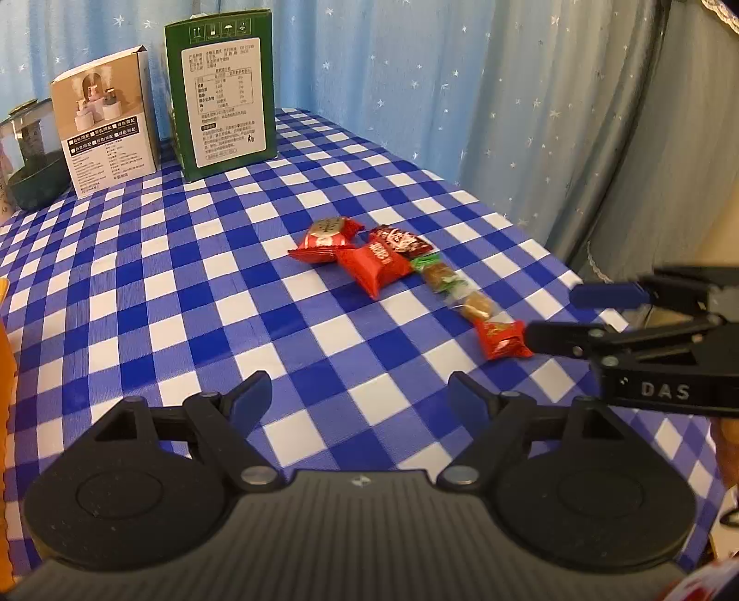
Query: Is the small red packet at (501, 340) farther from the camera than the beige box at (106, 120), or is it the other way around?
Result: It's the beige box.
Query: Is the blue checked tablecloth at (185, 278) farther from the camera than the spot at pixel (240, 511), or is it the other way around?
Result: It's the blue checked tablecloth at (185, 278).
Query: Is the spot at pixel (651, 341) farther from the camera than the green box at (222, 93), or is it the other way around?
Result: It's the green box at (222, 93).
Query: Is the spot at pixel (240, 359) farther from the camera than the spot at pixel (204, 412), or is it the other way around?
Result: It's the spot at pixel (240, 359).
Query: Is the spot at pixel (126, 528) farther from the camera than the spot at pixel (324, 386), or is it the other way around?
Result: It's the spot at pixel (324, 386).
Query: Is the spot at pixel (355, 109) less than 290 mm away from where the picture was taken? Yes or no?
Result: no
